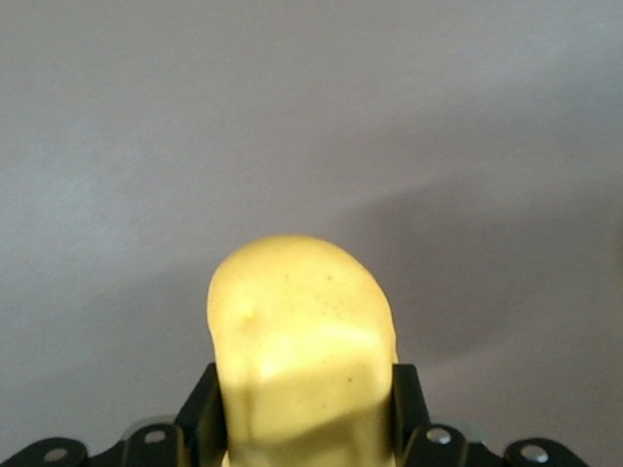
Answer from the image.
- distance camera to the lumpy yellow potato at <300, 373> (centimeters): 13.7
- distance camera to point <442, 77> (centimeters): 26.2
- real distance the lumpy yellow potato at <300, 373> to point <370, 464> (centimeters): 3.2
